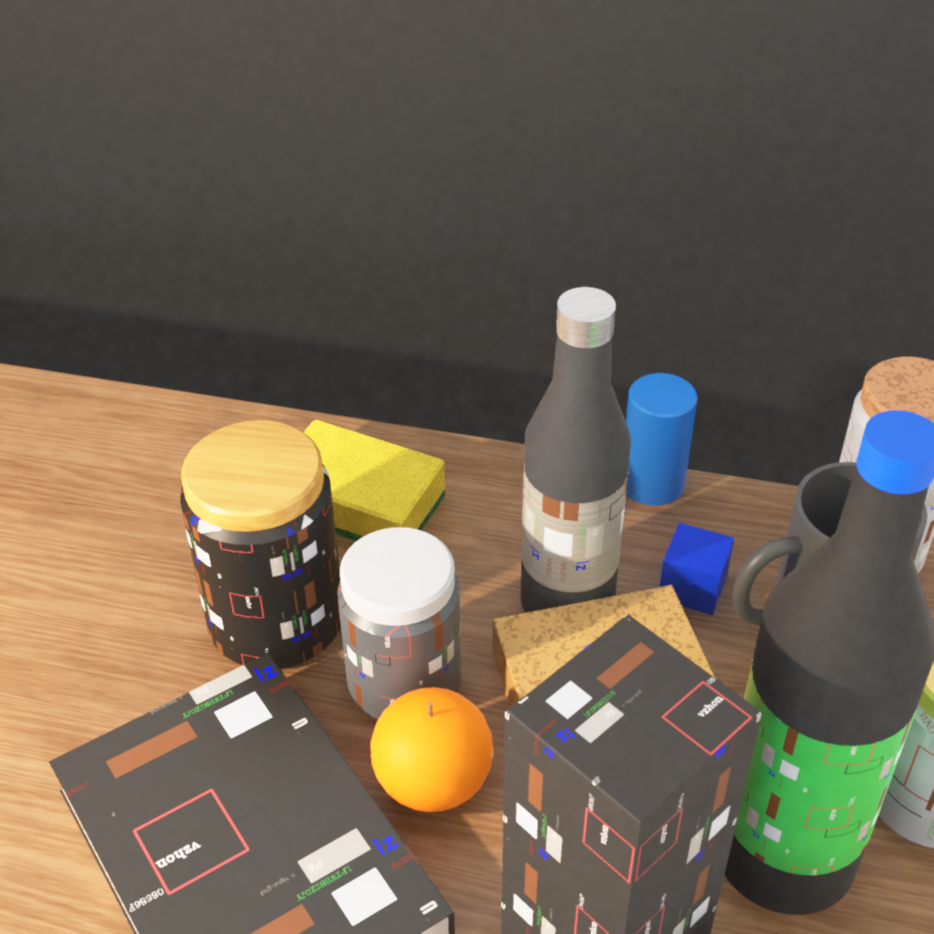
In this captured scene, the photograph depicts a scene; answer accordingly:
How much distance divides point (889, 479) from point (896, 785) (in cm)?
25.9

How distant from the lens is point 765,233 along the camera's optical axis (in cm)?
117.8

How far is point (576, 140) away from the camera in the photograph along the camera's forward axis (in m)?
1.160

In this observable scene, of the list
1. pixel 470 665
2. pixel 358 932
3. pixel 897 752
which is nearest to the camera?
pixel 897 752

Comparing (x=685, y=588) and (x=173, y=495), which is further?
(x=173, y=495)

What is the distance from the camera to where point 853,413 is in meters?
0.812

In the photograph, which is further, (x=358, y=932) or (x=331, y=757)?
(x=331, y=757)

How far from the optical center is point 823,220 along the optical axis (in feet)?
3.797

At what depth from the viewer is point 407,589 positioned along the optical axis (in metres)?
0.733

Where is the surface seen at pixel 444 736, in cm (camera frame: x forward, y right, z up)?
(71.7, -1.2, -14.2)

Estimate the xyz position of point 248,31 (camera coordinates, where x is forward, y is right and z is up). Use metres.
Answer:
(1.163, -0.186, 0.372)

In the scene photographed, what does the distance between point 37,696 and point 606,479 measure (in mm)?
362

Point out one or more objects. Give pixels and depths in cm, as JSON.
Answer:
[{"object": "cylinder", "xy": [659, 437], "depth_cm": 88.0}, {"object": "block", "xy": [697, 567], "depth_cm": 83.5}]

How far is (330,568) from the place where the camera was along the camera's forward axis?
2.612ft

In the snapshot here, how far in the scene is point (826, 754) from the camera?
1.999ft

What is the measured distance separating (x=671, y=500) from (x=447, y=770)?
290mm

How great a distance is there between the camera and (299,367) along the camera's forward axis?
1.415m

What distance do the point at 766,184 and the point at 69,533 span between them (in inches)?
25.03
